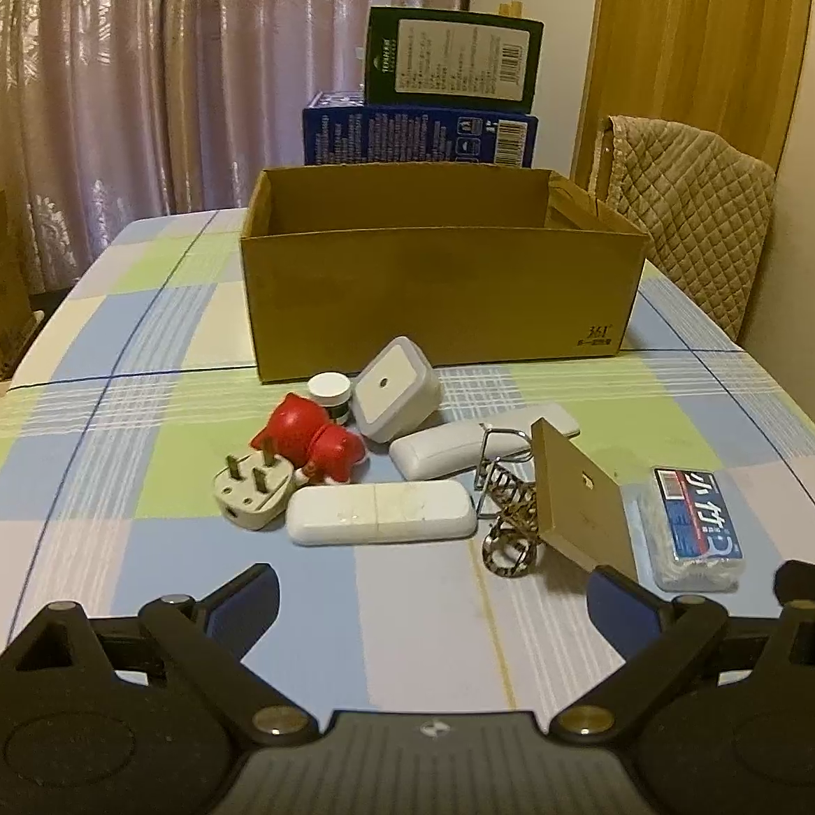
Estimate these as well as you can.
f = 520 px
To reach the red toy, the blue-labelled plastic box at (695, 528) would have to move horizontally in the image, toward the left.
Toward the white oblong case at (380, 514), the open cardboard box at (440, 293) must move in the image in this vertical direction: down.
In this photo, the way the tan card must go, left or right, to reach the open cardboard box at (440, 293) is left.
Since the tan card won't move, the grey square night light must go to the right in the image to meet it.
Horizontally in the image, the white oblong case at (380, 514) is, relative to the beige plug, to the right.
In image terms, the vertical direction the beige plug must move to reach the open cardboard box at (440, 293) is up.
